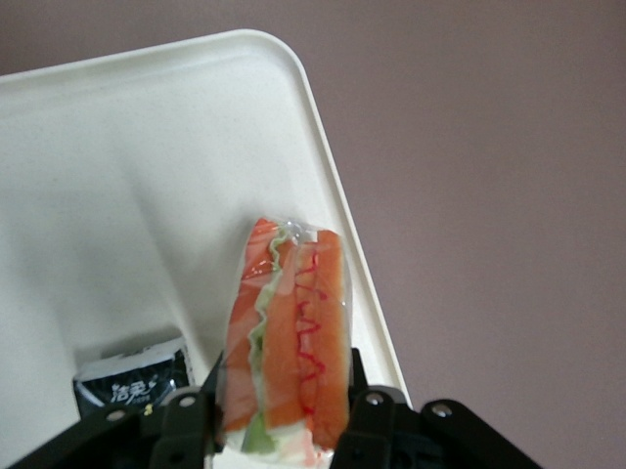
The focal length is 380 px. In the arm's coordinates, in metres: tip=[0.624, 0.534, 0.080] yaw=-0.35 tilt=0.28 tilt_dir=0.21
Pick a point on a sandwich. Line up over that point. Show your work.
Sandwich: at (289, 322)
Spot straight below the gripper: (293, 364)
Offset right in the image ≈ -0.005 m
Offset up in the image ≈ 0.023 m
Image right, in the arm's axes = (cos(yaw), sin(yaw)) = (cos(-0.35), sin(-0.35)) = (0.939, -0.343)
Image up, in the arm's axes = (-sin(yaw), cos(yaw)) = (0.343, 0.939)
Move = offset right * image right + offset up * image up = -0.005 * (0.939, -0.343) + 0.023 * (0.343, 0.939) = (0.003, 0.023) m
Goal = tip + move = (0.624, 0.534) + (0.003, 0.023) = (0.627, 0.557) m
Distance to move = sqrt(0.003^2 + 0.023^2) = 0.023 m
Lined up already (within 0.02 m)? 0.023 >= 0.02, so no
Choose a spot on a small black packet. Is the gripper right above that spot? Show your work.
Small black packet: at (132, 386)
Spot straight below the gripper: (293, 364)
Offset right in the image ≈ -0.074 m
Offset up in the image ≈ -0.022 m
Image right, in the arm's axes = (cos(yaw), sin(yaw)) = (cos(-0.35), sin(-0.35)) = (0.939, -0.343)
Image up, in the arm's axes = (-sin(yaw), cos(yaw)) = (0.343, 0.939)
Move = offset right * image right + offset up * image up = -0.074 * (0.939, -0.343) + (-0.022) * (0.343, 0.939) = (-0.077, 0.005) m
Goal = tip + move = (0.624, 0.534) + (-0.077, 0.005) = (0.547, 0.539) m
Distance to move = sqrt((-0.077)^2 + 0.005^2) = 0.077 m
Lined up (within 0.02 m)? 0.077 >= 0.02, so no
